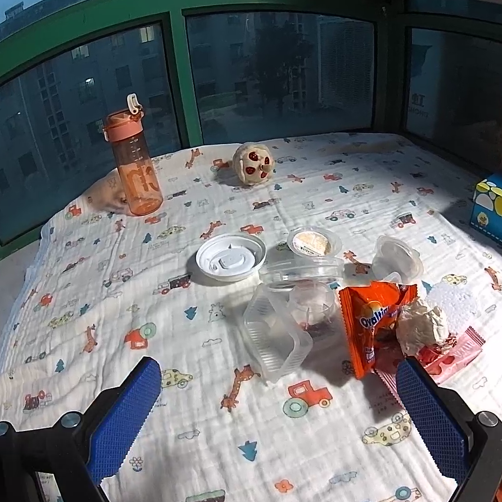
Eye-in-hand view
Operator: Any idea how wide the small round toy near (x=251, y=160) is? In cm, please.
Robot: Close to 7.9 centimeters.
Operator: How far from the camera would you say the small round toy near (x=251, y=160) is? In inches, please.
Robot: About 20.8 inches.
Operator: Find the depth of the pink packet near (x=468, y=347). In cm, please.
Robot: The camera is 24.0 centimeters from the pink packet near (x=468, y=347).
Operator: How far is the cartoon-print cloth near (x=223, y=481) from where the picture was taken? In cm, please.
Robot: Depth: 19.4 centimeters.
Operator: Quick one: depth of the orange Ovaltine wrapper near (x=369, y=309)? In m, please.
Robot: I'd say 0.222 meters.
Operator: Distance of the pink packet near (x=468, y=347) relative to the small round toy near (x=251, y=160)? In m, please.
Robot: My estimate is 0.479 meters.
